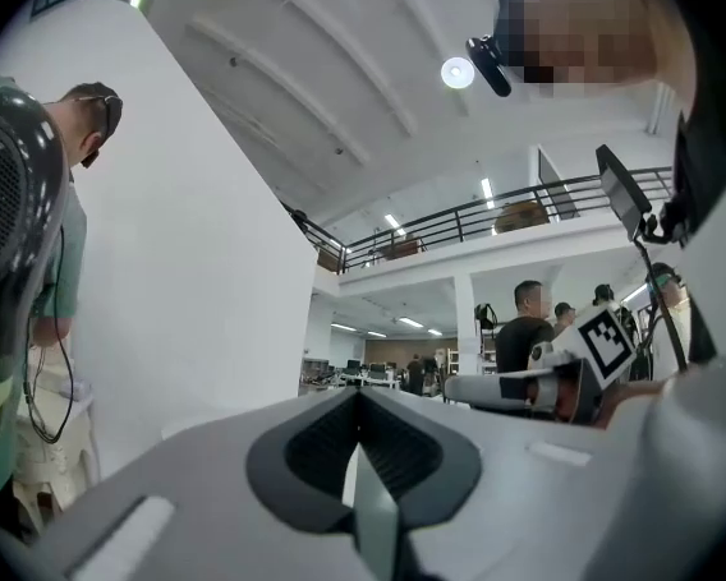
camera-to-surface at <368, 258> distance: 4.77 meters
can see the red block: No
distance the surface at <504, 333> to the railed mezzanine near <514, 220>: 2.83 meters
